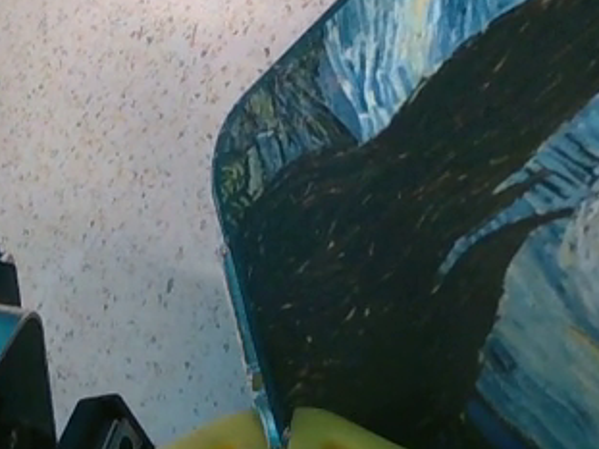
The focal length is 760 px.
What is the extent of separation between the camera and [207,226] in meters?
0.255

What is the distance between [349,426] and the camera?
8.7 cm

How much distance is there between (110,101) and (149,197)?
59mm

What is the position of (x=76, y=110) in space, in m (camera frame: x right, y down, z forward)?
(-0.102, -0.052, 0.338)

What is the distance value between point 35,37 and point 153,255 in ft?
0.587

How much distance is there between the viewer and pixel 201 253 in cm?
25.4

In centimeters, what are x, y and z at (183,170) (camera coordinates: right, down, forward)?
(-4.2, -2.0, 27.0)

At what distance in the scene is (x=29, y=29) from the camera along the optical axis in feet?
1.289

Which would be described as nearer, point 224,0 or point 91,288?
point 224,0

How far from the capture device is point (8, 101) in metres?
0.396

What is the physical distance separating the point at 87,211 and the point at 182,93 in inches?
2.80

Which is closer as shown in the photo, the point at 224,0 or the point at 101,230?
the point at 224,0

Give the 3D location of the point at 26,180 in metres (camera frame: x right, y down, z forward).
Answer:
(-0.134, -0.022, 0.362)

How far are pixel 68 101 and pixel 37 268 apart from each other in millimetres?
79

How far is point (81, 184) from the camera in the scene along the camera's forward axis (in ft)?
1.056

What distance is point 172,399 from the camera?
9.87 inches

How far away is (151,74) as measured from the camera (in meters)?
0.298

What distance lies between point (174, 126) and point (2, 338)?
17.9cm

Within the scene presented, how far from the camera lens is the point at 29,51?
38.7 centimetres
